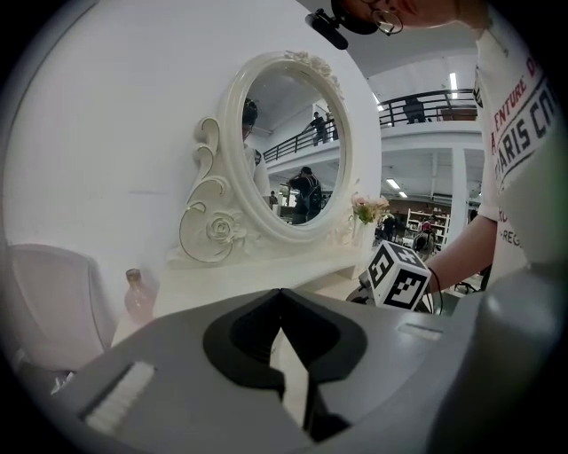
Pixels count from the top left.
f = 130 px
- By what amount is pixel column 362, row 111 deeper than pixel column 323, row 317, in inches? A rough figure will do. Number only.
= 20
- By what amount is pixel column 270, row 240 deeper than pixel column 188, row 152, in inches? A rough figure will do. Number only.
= 4
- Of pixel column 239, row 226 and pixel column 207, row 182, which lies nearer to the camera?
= pixel column 207, row 182
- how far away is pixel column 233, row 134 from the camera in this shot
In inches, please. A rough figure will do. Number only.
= 10
